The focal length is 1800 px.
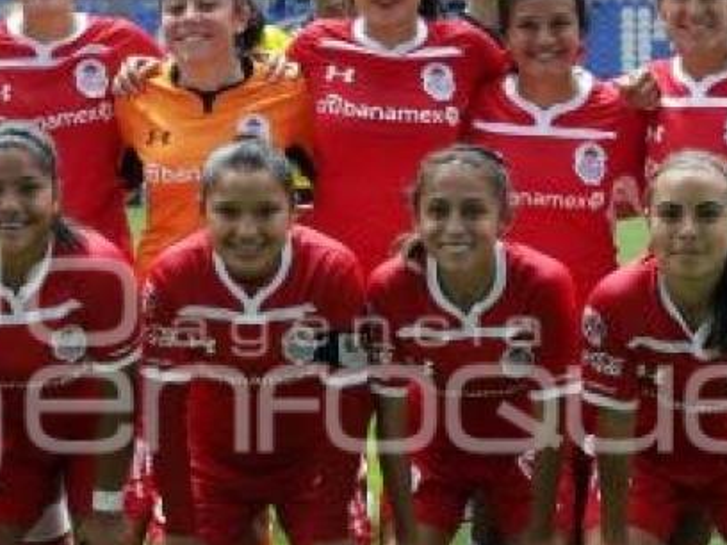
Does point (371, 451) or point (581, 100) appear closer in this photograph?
point (581, 100)

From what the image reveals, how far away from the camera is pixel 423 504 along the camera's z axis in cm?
447

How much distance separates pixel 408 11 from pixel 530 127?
17.8 inches

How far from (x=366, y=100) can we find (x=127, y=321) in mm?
983

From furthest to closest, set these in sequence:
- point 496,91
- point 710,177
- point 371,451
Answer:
1. point 371,451
2. point 496,91
3. point 710,177

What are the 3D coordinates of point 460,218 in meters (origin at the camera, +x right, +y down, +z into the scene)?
(0.22, -0.13, 4.21)

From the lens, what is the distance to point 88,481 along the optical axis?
436 centimetres

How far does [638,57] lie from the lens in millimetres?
33251

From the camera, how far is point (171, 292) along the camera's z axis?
168 inches

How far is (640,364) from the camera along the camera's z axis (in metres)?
4.27

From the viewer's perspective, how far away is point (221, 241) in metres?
4.21

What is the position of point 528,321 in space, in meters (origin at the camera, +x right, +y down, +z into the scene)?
(0.39, 0.12, 4.33)

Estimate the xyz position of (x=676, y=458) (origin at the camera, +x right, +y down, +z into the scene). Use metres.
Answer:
(0.74, 0.44, 4.32)

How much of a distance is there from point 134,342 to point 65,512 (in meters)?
0.77

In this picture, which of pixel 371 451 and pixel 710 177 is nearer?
pixel 710 177

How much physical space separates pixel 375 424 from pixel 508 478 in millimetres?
356

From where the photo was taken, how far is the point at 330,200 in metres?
4.95

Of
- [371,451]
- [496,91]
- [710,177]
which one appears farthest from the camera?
[371,451]

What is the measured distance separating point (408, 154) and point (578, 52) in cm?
51

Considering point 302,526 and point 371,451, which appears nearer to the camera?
point 302,526

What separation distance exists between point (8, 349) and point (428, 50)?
1.43 m

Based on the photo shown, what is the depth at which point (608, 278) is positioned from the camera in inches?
169

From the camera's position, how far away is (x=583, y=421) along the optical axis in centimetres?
439
